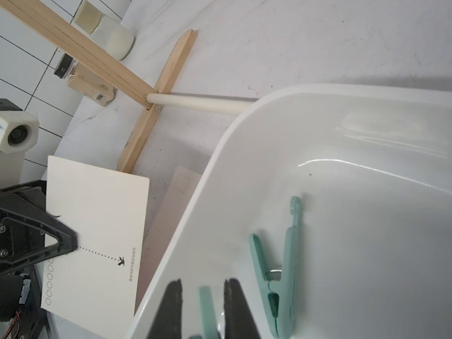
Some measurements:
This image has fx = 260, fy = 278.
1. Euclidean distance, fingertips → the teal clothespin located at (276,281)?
The fingertips are 8.1cm from the teal clothespin located at (276,281).
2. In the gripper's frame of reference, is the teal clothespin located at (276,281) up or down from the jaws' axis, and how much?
The gripper's vertical error to the teal clothespin located at (276,281), expressed in its own frame, is 5.1cm down.
